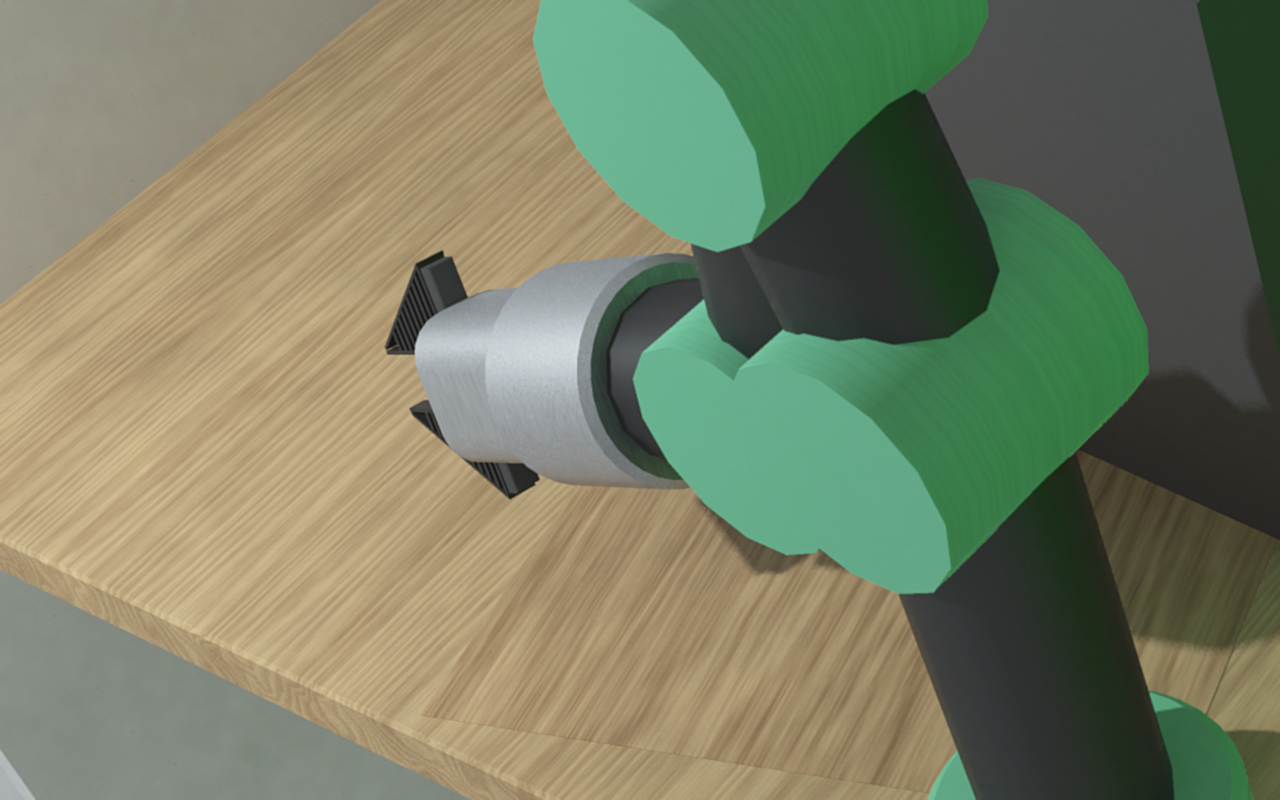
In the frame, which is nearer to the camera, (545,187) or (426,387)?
(426,387)

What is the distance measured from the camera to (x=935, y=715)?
0.823m

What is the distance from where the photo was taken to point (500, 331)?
0.788 meters

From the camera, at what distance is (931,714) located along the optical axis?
0.824m

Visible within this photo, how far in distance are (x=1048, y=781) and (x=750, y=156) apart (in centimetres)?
22.7

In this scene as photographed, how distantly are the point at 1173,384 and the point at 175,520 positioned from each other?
46.0 cm

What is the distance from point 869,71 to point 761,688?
0.346 meters

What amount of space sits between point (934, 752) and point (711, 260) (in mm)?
244

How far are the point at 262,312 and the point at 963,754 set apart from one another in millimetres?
577

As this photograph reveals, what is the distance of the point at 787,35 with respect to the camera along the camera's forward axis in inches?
21.61

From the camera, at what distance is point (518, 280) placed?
3.707 feet

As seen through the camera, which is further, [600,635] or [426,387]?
[600,635]

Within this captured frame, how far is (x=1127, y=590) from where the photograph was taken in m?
0.838

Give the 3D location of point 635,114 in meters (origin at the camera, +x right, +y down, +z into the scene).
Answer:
(-0.001, -0.067, 0.575)

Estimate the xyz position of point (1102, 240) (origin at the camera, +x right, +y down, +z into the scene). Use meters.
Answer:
(0.152, -0.053, 0.805)

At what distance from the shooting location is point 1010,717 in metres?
0.669

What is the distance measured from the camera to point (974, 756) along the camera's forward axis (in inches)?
27.25

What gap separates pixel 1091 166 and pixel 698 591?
23.1 centimetres

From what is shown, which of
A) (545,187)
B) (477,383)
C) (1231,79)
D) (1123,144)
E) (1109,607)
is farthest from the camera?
(545,187)

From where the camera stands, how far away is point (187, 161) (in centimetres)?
134.3

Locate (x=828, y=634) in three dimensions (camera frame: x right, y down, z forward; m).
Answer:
(0.067, 0.084, 0.872)

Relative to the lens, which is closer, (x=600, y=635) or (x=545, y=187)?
(x=600, y=635)

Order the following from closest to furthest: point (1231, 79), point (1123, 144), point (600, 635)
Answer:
point (1231, 79)
point (1123, 144)
point (600, 635)
